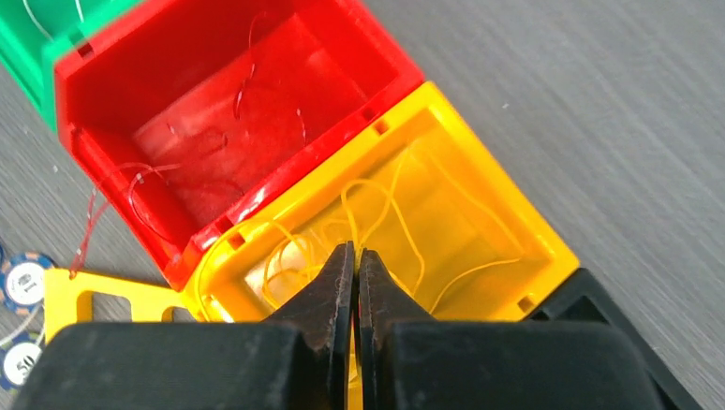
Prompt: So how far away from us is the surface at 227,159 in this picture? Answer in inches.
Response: 10.8 in.

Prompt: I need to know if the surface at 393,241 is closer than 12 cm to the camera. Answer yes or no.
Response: No

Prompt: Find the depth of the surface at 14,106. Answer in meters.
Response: 0.277 m, roughly.

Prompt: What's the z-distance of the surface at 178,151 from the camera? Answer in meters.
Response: Roughly 0.273 m from the viewpoint.

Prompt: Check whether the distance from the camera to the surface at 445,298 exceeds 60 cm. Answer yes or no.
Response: No

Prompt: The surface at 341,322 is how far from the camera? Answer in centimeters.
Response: It's 8.2 cm away.

